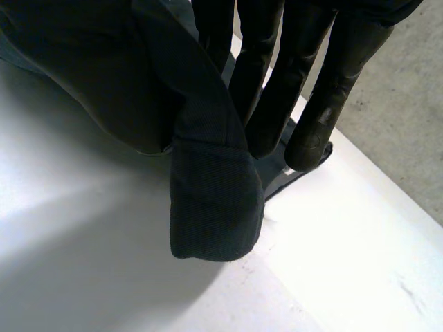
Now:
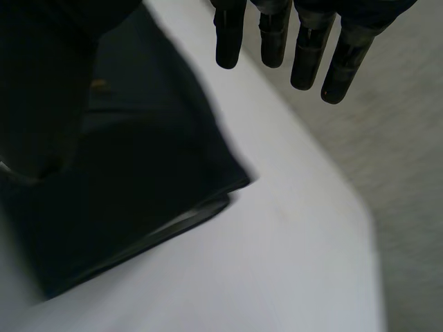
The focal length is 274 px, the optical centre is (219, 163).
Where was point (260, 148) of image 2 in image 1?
[361, 204]
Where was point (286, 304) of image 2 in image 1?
out of view
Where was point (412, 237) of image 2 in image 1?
out of view
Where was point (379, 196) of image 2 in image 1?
out of view
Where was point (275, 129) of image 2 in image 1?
[365, 179]
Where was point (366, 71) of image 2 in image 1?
out of view
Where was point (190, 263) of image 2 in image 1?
out of view
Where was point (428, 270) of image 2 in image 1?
out of view
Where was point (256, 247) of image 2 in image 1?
out of view
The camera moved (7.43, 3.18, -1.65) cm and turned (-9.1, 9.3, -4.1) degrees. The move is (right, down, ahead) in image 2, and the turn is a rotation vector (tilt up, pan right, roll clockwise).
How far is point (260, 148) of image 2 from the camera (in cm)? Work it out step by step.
Same point in image 1: (361, 204)
Lens distortion: small
Corrected for the turn = (361, 204) rotated by (9.1, -9.3, 4.1) degrees = (306, 167)
Shift in x = 306 - 260 = 46 px
Pixels from centre = 306 - 219 = 87 px
Depth = (focal length * move right - pixels from centre * move ahead) / shift = (274 * 7.43 - 87 * (-1.65)) / 46 = (2035.82 - (-143.55)) / 46 = 2179.37 / 46 = 47.4 cm
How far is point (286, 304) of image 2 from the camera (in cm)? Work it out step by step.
Same point in image 1: out of view, so can't triangulate
Depth by eye ~ 29.6 cm
